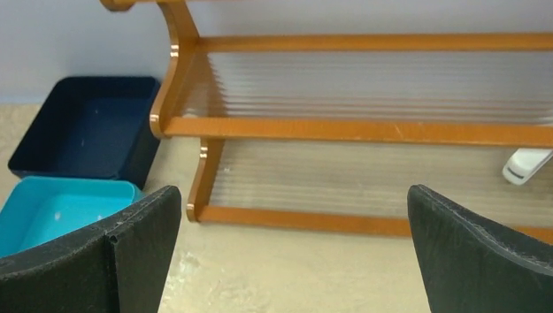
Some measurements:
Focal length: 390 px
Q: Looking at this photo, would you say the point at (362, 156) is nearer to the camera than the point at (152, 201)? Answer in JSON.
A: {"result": false}
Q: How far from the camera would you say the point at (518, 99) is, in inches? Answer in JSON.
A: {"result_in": 16.1}
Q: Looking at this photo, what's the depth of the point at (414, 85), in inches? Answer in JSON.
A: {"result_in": 17.6}
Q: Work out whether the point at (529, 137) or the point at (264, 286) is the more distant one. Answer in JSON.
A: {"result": "point at (264, 286)"}
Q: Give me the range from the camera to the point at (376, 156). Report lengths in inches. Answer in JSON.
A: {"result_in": 20.7}
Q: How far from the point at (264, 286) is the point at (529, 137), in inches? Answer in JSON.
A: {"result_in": 12.7}
